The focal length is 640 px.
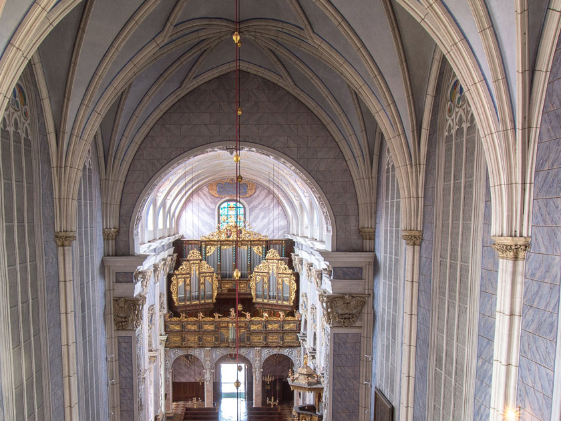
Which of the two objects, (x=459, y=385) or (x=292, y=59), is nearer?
(x=459, y=385)

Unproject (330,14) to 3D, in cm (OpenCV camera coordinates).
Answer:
(105, -419, 1488)

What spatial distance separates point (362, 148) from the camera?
804 inches

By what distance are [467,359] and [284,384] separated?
26837 mm

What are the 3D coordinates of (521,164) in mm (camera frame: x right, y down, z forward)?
(3429, -613, 9663)

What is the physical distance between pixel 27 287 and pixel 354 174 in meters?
11.6

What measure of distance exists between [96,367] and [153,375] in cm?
1135

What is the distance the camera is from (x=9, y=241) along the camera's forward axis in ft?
37.6

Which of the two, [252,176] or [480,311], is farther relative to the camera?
[252,176]

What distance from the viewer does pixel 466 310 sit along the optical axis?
1259 cm

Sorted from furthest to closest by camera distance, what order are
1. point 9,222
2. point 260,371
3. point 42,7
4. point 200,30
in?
1. point 260,371
2. point 200,30
3. point 9,222
4. point 42,7

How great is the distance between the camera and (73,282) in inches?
599

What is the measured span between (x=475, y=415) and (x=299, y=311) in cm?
2305

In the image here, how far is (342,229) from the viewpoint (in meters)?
21.1

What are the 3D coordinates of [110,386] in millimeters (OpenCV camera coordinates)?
(-5493, 5665, 19843)

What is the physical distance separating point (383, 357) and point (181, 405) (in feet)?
71.6

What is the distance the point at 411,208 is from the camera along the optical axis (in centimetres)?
1616

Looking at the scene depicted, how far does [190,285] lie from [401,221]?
721 inches

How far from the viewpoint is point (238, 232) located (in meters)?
22.6

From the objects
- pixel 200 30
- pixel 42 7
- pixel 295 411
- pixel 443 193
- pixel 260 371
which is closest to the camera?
pixel 42 7

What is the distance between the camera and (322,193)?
21079 millimetres

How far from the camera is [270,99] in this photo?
69.1 ft
